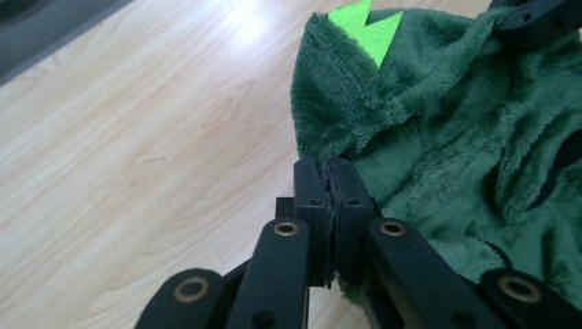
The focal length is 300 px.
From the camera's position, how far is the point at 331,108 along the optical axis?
113 mm

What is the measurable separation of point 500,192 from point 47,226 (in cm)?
29.1

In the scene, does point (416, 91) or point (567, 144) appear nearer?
point (416, 91)

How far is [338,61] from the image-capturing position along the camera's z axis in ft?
0.354

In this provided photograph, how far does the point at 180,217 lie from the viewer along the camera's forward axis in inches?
8.35

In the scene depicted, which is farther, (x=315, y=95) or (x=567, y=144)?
(x=567, y=144)

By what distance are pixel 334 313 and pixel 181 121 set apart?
0.610 feet

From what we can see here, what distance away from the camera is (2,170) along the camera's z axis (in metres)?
0.241

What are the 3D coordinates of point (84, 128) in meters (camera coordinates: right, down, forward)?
(-0.178, -0.031, 0.254)

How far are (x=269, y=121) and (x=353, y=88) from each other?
0.142 metres

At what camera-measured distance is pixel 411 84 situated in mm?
109

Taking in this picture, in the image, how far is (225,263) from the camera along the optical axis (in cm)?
19.6

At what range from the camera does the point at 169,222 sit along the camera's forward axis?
0.211 m

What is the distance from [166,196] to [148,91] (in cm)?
10.7

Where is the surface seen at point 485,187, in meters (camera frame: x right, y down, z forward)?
(0.098, 0.011, 0.150)

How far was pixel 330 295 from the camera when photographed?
0.183 m

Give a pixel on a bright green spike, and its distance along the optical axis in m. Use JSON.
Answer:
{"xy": [364, 26], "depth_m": 0.116}

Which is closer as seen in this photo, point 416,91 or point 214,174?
point 416,91
